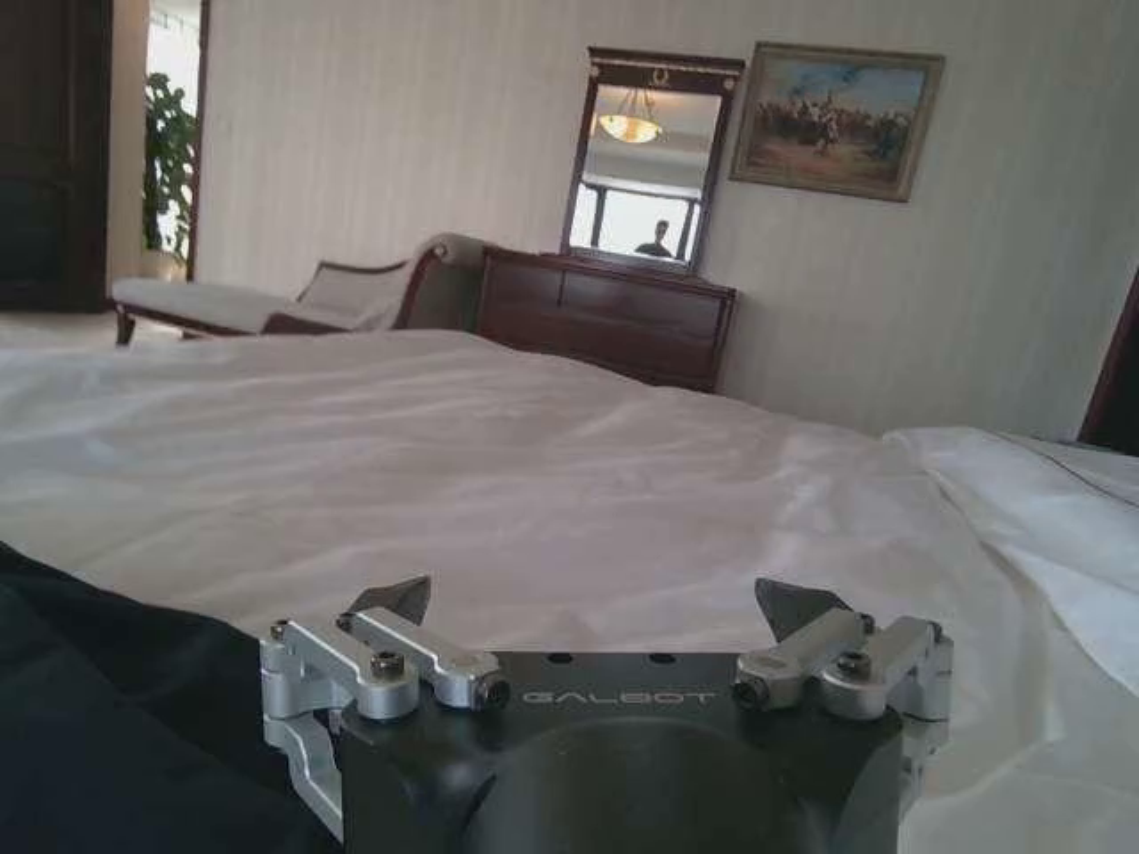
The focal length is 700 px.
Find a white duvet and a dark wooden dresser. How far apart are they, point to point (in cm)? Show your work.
White duvet: at (242, 481), depth ≈ 55.9 cm
Dark wooden dresser: at (646, 324), depth ≈ 305.5 cm
Offset in the image plane ≈ 81.4 cm
Depth offset = 305.5 - 55.9 = 249.6 cm
Total distance = sqrt(offset in the image plane^2 + depth offset^2) = sqrt(81.4^2 + 249.6^2) = 262.5 cm
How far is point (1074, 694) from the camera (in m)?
0.464
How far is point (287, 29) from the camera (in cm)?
386.0
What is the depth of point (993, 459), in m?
1.020
